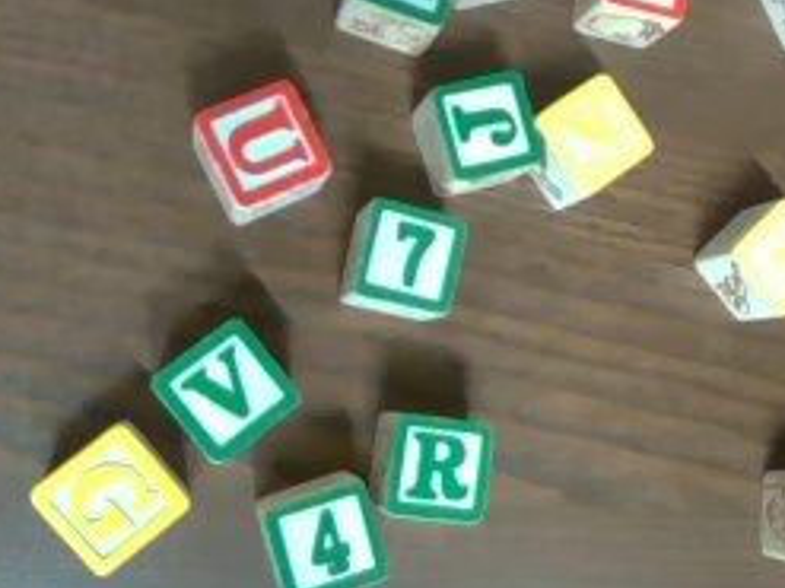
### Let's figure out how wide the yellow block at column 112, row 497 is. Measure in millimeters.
about 30 mm

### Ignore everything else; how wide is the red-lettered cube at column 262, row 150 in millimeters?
about 33 mm

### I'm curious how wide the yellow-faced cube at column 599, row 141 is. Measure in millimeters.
about 36 mm

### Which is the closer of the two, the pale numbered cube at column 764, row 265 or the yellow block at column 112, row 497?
the yellow block

